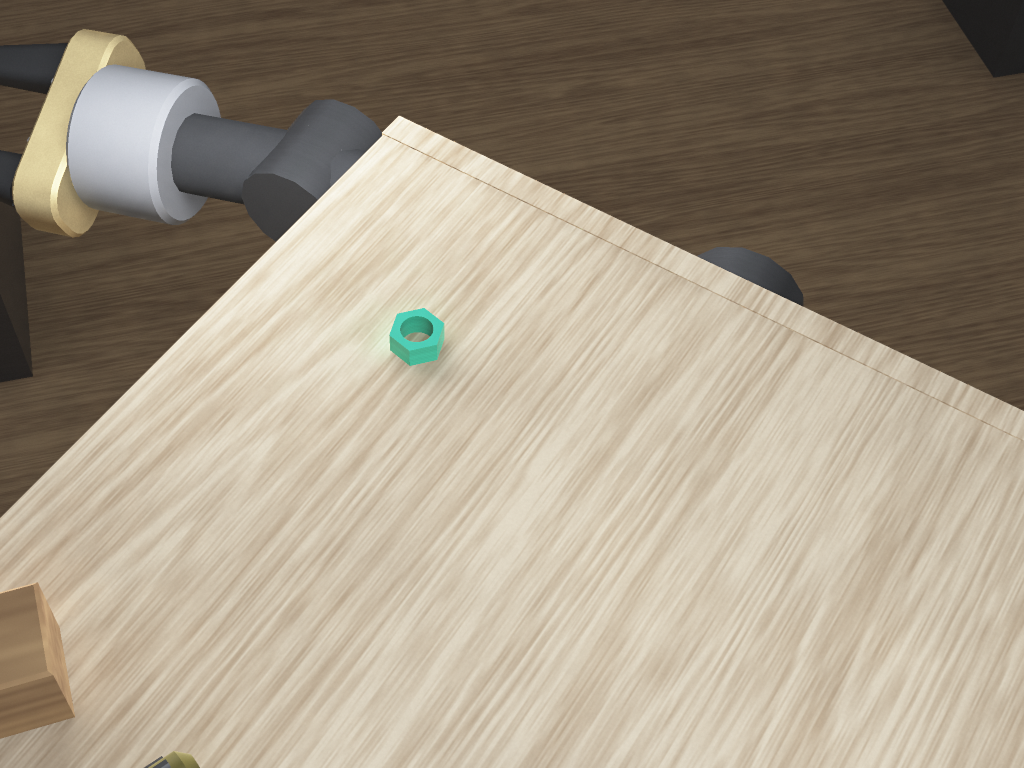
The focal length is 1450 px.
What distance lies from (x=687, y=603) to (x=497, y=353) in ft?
0.282

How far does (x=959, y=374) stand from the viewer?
2313 mm

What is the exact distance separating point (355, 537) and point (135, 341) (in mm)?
2040

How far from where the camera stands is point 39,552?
344 mm

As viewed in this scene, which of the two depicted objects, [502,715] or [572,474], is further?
[572,474]

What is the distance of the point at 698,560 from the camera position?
347 millimetres

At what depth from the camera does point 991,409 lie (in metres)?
0.376

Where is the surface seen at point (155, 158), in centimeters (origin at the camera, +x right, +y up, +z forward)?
(-17.2, 10.9, 70.2)

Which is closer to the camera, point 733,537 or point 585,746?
point 585,746

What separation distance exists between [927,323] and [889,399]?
2082 mm

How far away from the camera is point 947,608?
0.341m

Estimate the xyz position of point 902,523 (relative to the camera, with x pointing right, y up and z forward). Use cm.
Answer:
(9.5, -3.4, 35.5)

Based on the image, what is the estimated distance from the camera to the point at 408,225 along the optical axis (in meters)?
0.409

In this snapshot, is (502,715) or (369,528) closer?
(502,715)

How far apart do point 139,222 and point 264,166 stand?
1.848 metres

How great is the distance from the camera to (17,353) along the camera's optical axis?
7.235 ft

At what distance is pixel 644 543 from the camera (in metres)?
0.350

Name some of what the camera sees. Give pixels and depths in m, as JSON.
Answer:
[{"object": "nut", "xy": [413, 325], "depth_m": 0.384}]
